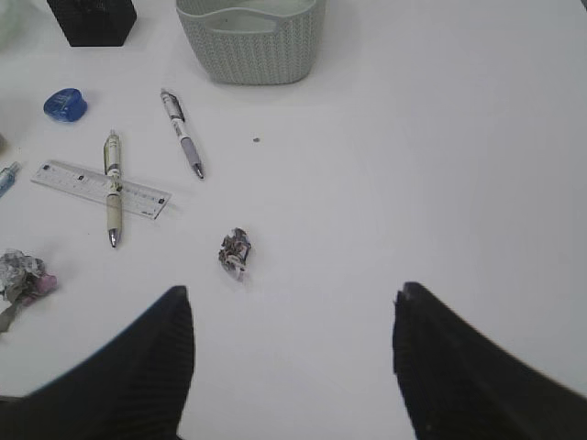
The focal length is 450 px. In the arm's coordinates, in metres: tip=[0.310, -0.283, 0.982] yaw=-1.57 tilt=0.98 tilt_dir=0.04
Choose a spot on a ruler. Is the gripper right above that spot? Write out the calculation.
Ruler: at (143, 201)
Where the gripper would land: (304, 410)
Gap right in the image ≈ -0.147 m
Gap up in the image ≈ 0.185 m
Image right, in the arm's axes = (cos(yaw), sin(yaw)) = (cos(-1.57), sin(-1.57)) = (0.001, -1.000)
Image up, in the arm's axes = (-sin(yaw), cos(yaw)) = (1.000, 0.001)
Move = gap right * image right + gap up * image up = -0.147 * (0.001, -1.000) + 0.185 * (1.000, 0.001) = (0.185, 0.147) m
New position = tip + move = (0.310, -0.283) + (0.185, 0.147) = (0.495, -0.136) m
Distance to move = sqrt(0.185^2 + 0.147^2) = 0.236 m
Lined up (within 0.02 m)? 0.236 >= 0.02, so no
